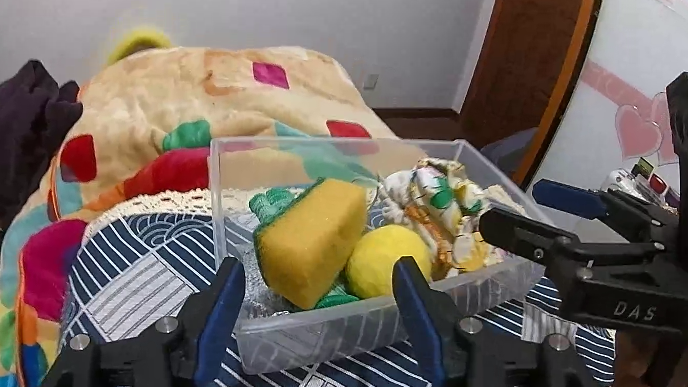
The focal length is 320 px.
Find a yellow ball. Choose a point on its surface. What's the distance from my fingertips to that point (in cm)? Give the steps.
Where the fingertips would meet: at (319, 266), depth ~ 13.1 cm
Yellow ball: at (385, 259), depth ~ 16.1 cm
Ahead = object depth - fingertip depth = 16.1 - 13.1 = 3.0 cm
Right of the fingertips ~ 3.5 cm
Down from the fingertips ~ 0.5 cm
Distance = sqrt(ahead**2 + right**2 + down**2) = sqrt(3.0**2 + 3.5**2 + 0.5**2) = 4.6 cm
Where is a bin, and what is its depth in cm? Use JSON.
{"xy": [497, 171], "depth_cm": 27.0}
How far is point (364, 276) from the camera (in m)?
0.162
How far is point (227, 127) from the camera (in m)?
0.515
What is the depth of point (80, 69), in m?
1.056
